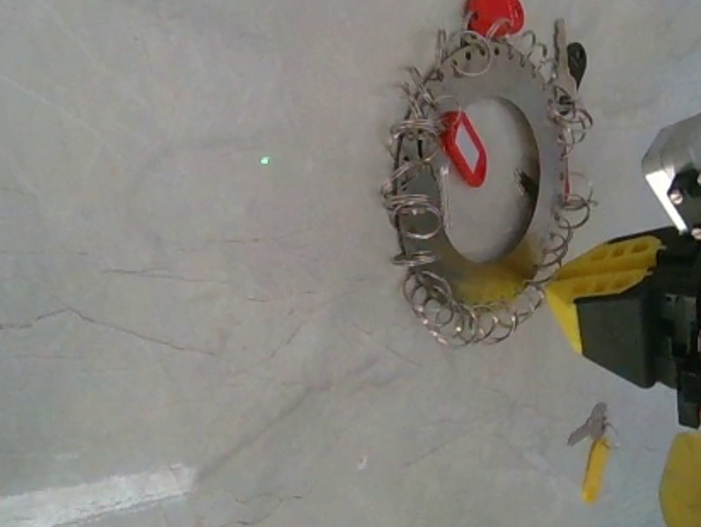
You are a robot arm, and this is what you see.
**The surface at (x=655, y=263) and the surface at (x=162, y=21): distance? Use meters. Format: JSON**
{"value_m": 0.257}

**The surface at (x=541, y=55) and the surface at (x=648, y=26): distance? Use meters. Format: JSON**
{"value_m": 0.149}

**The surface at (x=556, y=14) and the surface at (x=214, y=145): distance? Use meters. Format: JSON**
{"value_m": 0.246}

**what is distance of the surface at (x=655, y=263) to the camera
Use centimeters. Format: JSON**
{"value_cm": 33.5}

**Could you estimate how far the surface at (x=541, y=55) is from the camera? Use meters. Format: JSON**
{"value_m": 0.377}

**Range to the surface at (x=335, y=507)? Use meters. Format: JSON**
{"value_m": 0.307}

